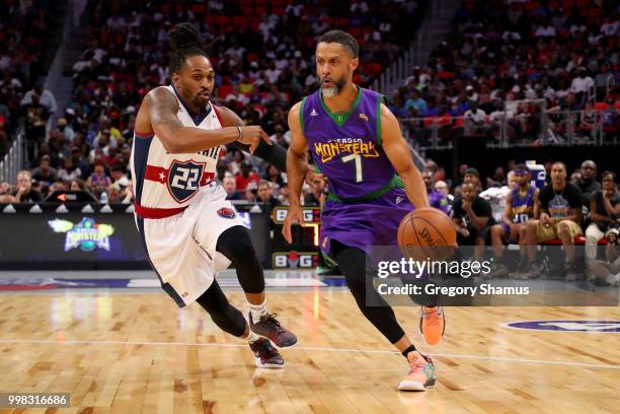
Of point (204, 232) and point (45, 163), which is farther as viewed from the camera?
point (45, 163)

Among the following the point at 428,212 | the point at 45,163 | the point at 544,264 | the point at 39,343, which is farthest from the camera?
the point at 45,163

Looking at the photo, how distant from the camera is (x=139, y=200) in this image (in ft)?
18.8

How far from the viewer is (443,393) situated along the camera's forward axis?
509 cm

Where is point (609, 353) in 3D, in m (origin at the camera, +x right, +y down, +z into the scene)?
(2.13, 1.04, 6.49)

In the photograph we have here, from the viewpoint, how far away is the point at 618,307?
9719mm

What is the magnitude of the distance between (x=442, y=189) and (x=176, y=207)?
7881mm

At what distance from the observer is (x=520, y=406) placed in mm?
4684

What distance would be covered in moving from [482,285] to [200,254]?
6.28m

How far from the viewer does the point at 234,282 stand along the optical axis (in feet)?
42.0

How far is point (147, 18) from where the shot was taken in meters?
24.9

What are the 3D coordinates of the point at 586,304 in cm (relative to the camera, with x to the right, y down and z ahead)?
(305, 108, 1008)

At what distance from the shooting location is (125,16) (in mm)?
25266

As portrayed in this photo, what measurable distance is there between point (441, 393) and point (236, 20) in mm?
21588

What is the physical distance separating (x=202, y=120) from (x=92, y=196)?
9.08m

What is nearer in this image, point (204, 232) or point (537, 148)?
point (204, 232)

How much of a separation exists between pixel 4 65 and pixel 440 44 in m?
11.1

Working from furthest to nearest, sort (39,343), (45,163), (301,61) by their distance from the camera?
(301,61) > (45,163) > (39,343)

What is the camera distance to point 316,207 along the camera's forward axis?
40.7 ft

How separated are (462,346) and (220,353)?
1832mm

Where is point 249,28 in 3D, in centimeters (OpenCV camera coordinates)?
(-163, -482, 2470)

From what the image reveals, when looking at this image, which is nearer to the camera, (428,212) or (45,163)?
(428,212)

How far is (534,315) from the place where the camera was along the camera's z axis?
910 centimetres
